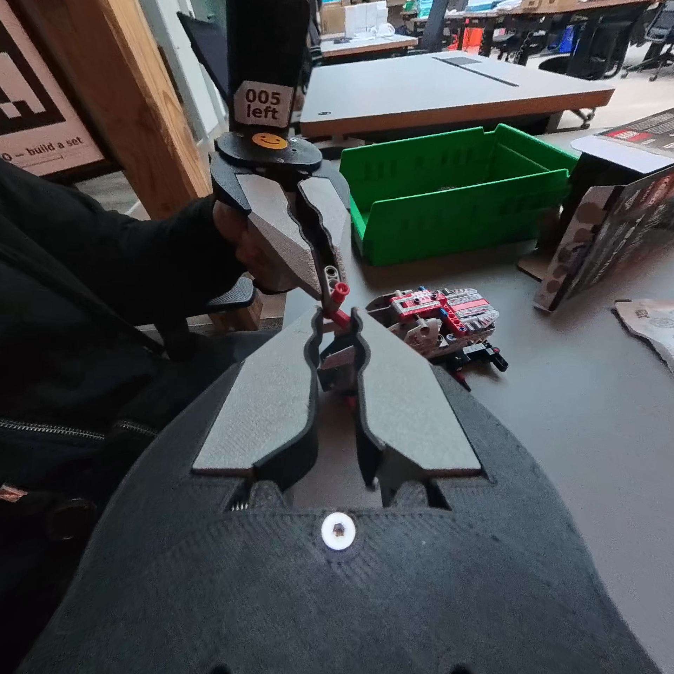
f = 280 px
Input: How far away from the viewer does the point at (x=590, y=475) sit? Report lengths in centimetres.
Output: 22.1 cm from the camera.
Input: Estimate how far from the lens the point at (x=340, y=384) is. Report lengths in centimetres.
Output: 26.2 cm from the camera.
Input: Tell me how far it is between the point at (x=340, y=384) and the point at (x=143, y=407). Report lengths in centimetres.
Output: roughly 18.4 cm
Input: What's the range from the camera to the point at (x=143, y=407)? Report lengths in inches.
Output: It's 10.3 in away.
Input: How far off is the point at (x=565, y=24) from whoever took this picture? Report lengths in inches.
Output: Its depth is about 89.5 in.
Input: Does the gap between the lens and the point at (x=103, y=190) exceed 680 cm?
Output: nope
